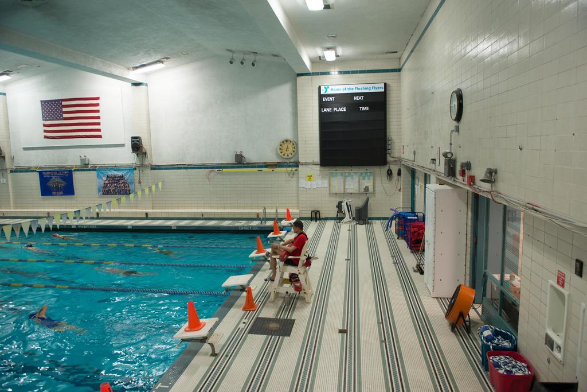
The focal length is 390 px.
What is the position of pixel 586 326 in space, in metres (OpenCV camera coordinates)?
(2.08, 0.92, 2.75)

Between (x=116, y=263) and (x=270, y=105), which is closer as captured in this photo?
(x=116, y=263)

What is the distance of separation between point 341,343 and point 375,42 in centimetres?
791

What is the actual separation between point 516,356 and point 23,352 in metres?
6.24

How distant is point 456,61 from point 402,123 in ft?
20.1

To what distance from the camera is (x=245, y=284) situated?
21.9ft

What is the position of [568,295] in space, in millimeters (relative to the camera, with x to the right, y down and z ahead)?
(2104, 758, 2961)

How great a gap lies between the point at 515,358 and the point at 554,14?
3.08 m

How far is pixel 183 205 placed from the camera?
46.0 ft

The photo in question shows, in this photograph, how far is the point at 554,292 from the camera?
319 cm

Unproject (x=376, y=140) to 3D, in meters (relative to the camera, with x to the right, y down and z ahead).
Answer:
(2.53, -1.70, 11.83)

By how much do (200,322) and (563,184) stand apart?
411 centimetres

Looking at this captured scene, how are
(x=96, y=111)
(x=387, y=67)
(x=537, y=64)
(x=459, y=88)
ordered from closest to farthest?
1. (x=537, y=64)
2. (x=459, y=88)
3. (x=387, y=67)
4. (x=96, y=111)

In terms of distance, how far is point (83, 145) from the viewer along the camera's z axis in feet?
47.5

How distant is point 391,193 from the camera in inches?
487

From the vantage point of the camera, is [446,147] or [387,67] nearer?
[446,147]

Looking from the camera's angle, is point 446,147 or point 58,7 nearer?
point 446,147

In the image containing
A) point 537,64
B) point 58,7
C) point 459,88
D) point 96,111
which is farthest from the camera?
point 96,111

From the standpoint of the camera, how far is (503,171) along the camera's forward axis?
154 inches

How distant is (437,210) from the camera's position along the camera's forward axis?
573cm

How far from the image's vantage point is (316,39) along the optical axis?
9570 millimetres

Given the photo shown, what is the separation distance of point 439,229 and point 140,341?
4682 millimetres

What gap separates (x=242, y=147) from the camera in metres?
13.4
